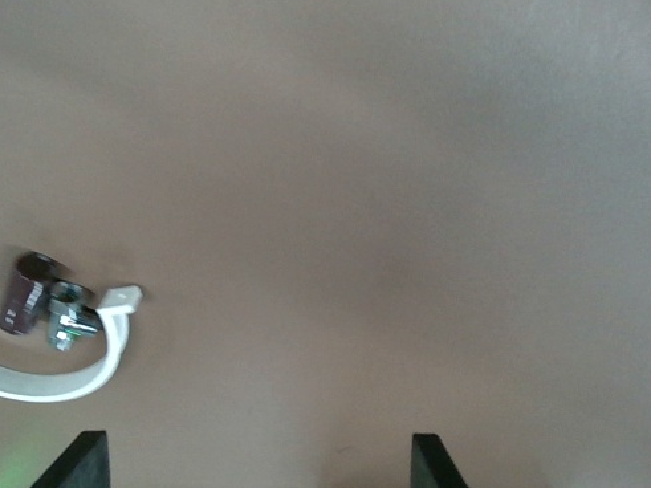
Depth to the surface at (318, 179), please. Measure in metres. Approximately 0.348 m.
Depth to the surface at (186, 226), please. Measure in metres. Approximately 0.359 m.
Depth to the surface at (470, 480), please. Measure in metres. Approximately 0.556 m.
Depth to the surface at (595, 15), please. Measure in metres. Approximately 0.307 m.
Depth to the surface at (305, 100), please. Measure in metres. Approximately 0.318 m.
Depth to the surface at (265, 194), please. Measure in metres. Approximately 0.350 m.
